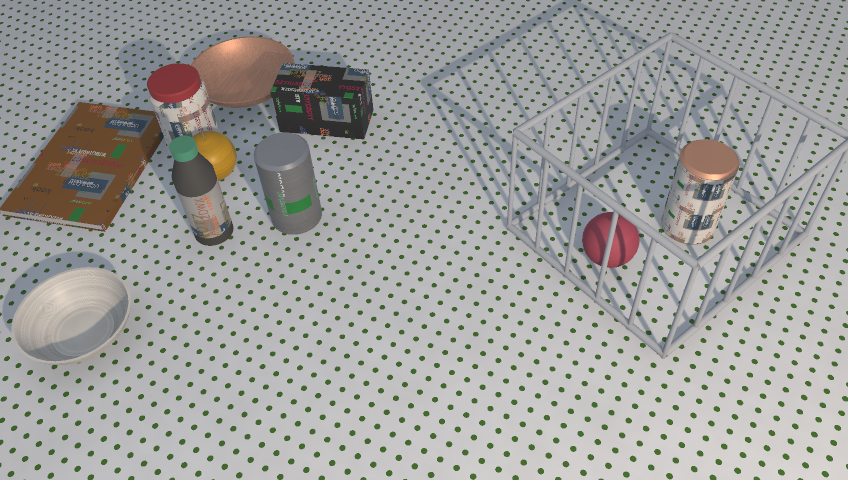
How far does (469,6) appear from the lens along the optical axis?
1.325 meters

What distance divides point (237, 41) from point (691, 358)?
809 mm

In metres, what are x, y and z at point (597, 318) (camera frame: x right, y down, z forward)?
(0.200, 0.091, 0.920)

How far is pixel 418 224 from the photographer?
1022 mm

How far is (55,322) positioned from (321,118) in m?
0.430

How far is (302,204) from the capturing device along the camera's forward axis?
0.977 meters

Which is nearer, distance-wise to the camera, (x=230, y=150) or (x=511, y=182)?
(x=511, y=182)

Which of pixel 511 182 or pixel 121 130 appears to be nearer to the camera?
pixel 511 182

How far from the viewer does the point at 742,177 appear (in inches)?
39.80

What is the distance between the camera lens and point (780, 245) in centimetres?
97.8

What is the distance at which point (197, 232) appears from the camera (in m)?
0.995

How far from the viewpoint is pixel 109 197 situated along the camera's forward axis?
3.462 feet

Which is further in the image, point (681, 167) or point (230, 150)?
point (230, 150)

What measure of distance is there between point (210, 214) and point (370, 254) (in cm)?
20.1

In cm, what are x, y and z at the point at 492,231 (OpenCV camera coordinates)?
(8.7, -1.1, 101.0)

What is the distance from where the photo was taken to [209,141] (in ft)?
3.422

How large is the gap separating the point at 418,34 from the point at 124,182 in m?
0.513
